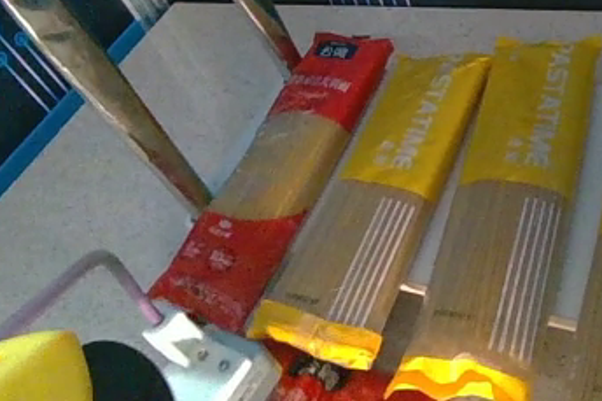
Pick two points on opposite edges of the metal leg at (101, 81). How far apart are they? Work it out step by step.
Real span ≈ 2.9 cm
Edge pixels: (84, 96), (118, 68)
Span in the image = √((118 - 84)² + (96 - 68)²) = 44 px
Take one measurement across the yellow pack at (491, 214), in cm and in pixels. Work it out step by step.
Real span ≈ 7.7 cm
Edge pixels: (452, 203), (565, 235)
Span in the image = √((565 - 452)² + (235 - 203)²) = 117 px
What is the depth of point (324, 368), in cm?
46.2
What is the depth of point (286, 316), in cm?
44.3
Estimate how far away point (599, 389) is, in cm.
35.3
